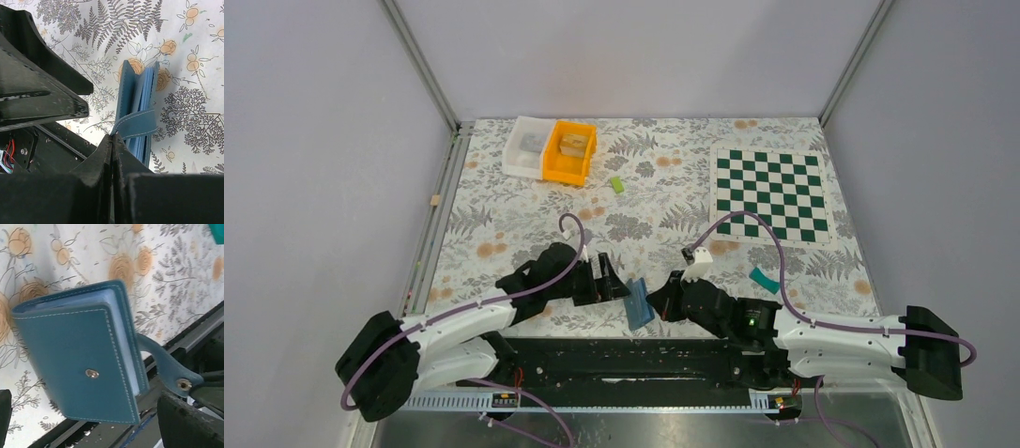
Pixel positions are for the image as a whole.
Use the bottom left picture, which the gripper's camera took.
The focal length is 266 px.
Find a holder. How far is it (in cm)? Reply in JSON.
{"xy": [86, 357], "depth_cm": 17.2}
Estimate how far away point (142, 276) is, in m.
0.287
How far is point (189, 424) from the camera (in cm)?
10.2
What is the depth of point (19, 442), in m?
0.216
